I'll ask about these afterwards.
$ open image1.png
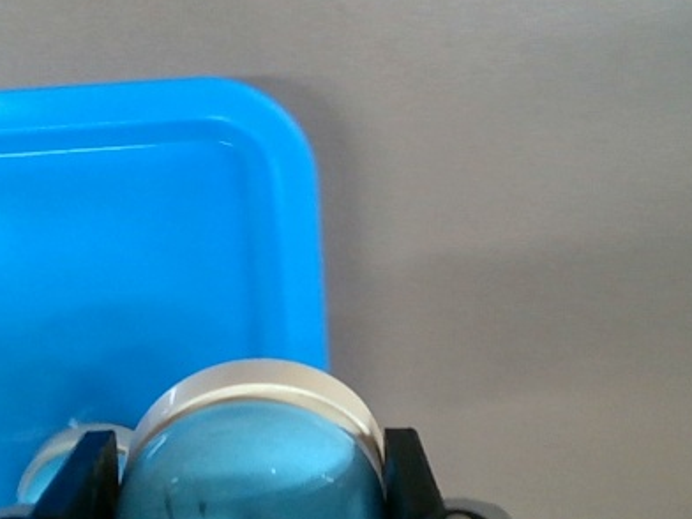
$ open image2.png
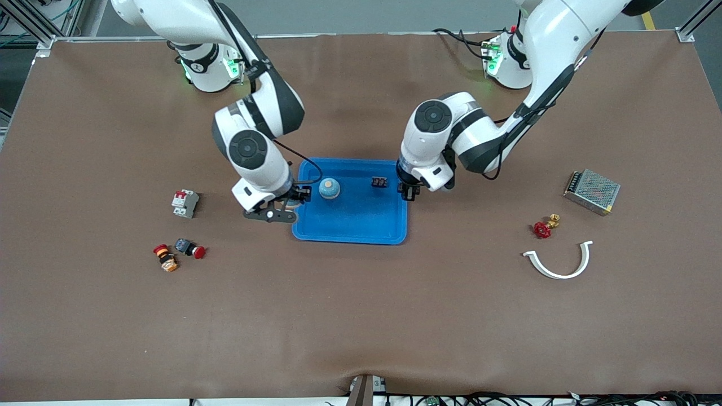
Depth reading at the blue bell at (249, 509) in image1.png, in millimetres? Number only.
129
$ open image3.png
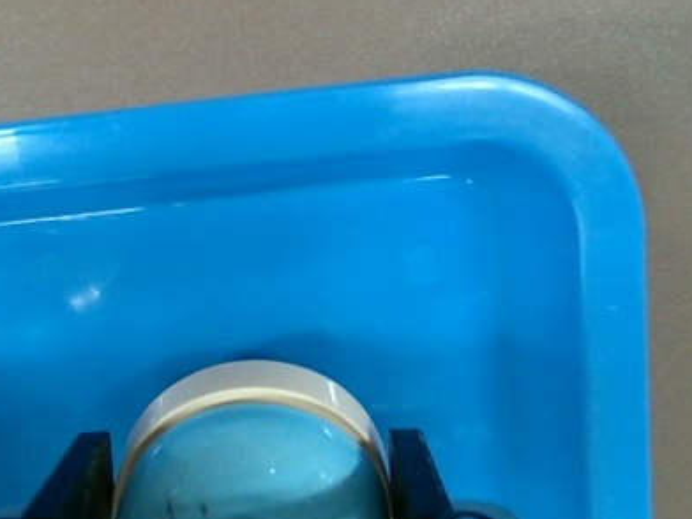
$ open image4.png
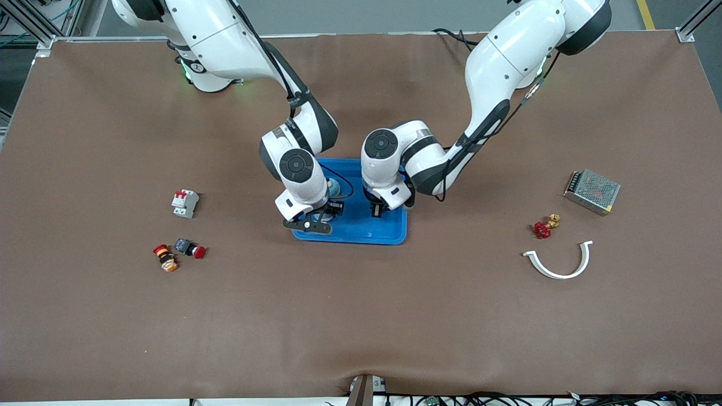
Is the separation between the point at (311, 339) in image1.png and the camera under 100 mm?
No
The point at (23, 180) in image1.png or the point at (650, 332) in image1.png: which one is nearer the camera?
point at (23, 180) in image1.png
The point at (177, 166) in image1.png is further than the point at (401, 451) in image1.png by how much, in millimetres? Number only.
104
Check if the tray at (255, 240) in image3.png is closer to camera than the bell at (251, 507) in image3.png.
No
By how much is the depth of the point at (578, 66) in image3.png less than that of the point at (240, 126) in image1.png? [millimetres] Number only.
53
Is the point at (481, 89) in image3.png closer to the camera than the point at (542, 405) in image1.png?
Yes
